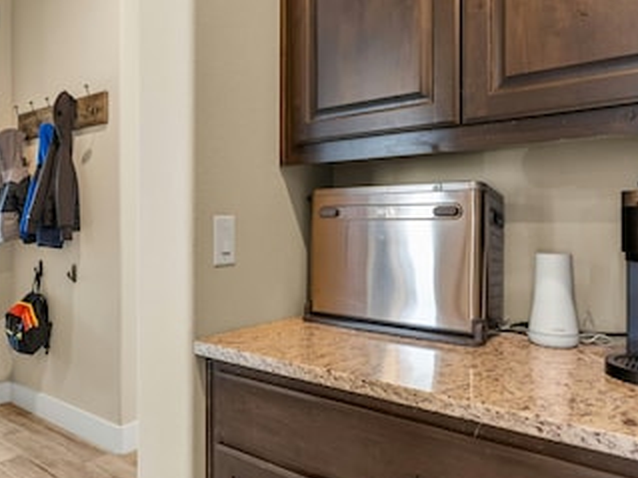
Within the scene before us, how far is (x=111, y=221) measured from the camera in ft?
8.63

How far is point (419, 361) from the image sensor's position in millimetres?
1139

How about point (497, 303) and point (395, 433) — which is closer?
point (395, 433)

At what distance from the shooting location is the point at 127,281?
260 centimetres

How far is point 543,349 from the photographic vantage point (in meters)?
1.30

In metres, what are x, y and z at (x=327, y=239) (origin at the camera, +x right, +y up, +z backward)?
(0.01, 0.00, -1.45)

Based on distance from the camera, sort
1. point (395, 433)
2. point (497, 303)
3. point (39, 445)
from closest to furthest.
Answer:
1. point (395, 433)
2. point (497, 303)
3. point (39, 445)

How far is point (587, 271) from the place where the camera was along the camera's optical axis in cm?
140

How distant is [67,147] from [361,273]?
2068mm

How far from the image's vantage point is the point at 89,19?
2706 mm

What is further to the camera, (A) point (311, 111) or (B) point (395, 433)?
(A) point (311, 111)

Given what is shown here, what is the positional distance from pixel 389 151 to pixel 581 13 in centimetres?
44

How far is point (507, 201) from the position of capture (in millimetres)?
1483

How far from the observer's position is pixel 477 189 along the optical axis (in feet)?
4.14

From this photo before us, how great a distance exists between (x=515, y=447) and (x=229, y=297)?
67 cm

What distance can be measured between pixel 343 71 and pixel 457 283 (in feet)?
1.87

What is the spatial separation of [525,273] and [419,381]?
1.96 ft

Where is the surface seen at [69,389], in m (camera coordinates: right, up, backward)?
(-1.42, -0.85, -2.84)

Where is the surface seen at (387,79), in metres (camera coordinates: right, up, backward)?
(0.14, 0.37, -1.30)

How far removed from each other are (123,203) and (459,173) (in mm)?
1701

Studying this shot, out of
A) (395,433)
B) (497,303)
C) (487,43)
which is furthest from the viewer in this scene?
(497,303)

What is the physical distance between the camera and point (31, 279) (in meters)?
3.06

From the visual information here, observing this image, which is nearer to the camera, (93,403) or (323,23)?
(323,23)
